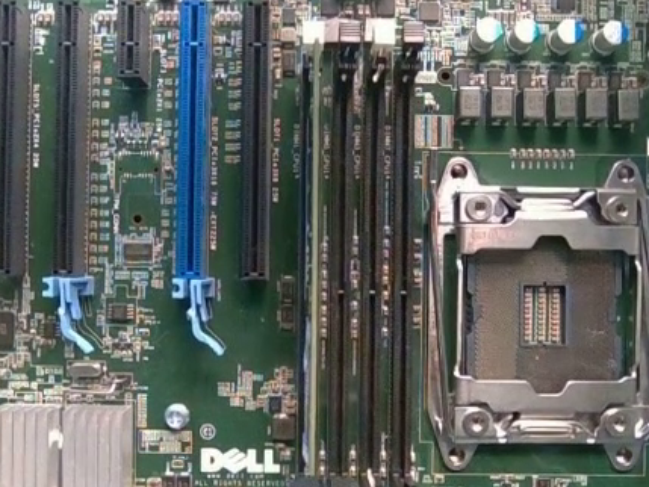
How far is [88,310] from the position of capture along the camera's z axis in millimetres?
195

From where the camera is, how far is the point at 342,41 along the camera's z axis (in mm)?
184

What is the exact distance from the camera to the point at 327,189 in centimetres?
20.0

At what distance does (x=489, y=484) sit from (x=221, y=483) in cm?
9.0

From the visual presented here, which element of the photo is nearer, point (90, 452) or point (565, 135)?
point (90, 452)

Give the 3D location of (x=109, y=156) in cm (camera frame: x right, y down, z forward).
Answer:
(-7.3, -2.9, 19.9)

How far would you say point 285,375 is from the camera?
0.197 meters

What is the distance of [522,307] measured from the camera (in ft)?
0.653

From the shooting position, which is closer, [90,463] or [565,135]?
[90,463]

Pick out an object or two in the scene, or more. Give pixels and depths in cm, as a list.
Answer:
- CPU socket (546, 298): 20.1 cm
- motherboard (144, 395): 19.5 cm

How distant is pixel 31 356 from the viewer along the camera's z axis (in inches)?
7.63

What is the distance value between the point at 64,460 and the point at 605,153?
20.6 centimetres

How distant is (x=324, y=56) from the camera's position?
20.1cm

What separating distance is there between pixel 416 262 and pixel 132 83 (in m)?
0.112

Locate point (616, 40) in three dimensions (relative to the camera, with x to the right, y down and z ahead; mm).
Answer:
(95, -66, 199)

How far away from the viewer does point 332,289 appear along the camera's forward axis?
0.197 meters

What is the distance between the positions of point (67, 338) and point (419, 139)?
13.1 cm
